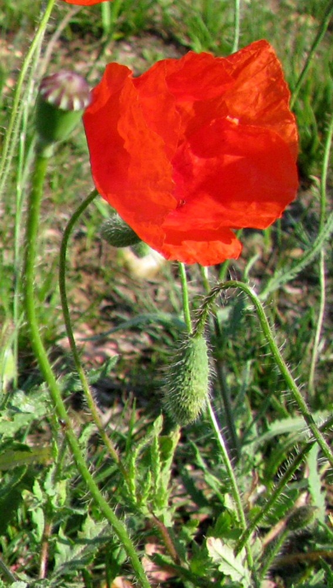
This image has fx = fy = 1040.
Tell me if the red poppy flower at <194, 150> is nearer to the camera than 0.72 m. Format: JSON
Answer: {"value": true}
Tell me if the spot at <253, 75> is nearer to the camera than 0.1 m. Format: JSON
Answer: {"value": false}
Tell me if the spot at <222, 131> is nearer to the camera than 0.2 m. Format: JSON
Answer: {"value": false}
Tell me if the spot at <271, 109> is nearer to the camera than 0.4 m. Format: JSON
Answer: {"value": true}
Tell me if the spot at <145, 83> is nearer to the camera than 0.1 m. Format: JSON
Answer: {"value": false}
